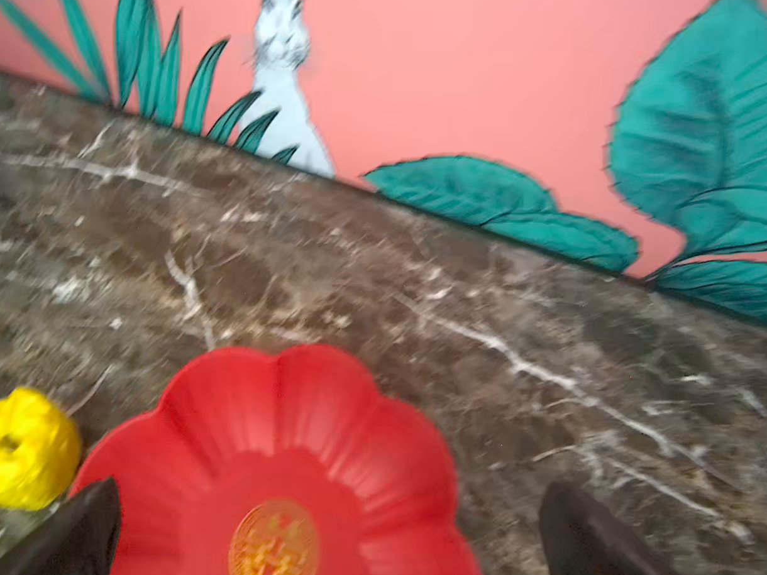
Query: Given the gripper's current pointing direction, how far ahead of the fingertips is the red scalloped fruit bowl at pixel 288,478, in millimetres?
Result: Approximately 151 millimetres.
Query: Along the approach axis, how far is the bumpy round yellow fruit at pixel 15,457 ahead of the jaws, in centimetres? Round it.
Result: Approximately 12 centimetres.
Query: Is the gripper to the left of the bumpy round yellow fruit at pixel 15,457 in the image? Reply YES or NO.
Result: NO
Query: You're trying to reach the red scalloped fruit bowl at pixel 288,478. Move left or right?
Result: Left.
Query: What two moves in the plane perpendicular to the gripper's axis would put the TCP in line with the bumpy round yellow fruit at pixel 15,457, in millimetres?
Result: Left: 193 millimetres / down: 137 millimetres.
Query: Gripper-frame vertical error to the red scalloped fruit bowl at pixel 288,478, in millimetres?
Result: Down: 193 millimetres.
